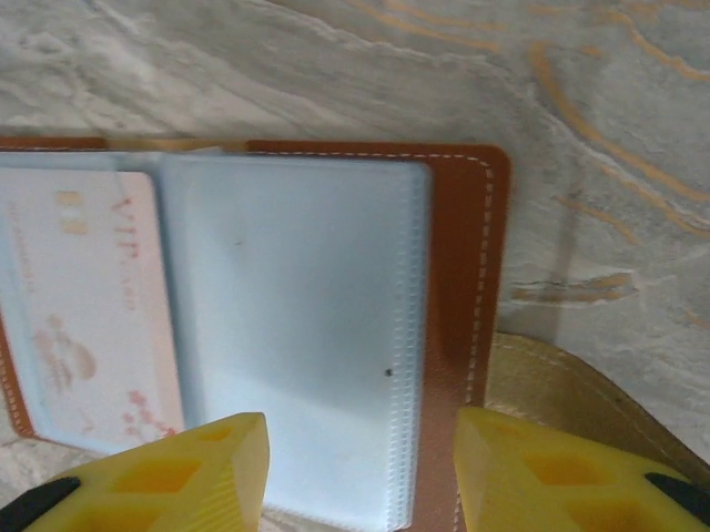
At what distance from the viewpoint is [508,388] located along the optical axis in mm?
100

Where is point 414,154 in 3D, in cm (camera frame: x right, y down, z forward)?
(1.2, -2.4, 9.1)

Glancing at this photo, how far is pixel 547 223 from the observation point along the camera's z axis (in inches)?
3.54

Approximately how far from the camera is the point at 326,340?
10.0 centimetres

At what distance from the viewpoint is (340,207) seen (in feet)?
0.30

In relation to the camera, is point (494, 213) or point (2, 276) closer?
point (494, 213)

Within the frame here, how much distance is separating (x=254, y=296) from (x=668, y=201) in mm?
88

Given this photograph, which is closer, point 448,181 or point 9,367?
point 448,181

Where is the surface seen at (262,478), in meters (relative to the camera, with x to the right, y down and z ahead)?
(-0.019, 0.044, 0.089)

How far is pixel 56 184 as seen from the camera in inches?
4.37

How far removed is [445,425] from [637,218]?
2.40 inches

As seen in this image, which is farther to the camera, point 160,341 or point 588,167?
point 160,341

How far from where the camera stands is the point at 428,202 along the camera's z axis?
3.52 inches

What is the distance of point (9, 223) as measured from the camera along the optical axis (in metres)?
0.12

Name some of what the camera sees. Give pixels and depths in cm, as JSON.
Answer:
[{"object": "card holder", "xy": [475, 266], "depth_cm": 9.3}]

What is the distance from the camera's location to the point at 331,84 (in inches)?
3.71

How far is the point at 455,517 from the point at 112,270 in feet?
0.36

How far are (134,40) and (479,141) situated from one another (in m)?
0.09
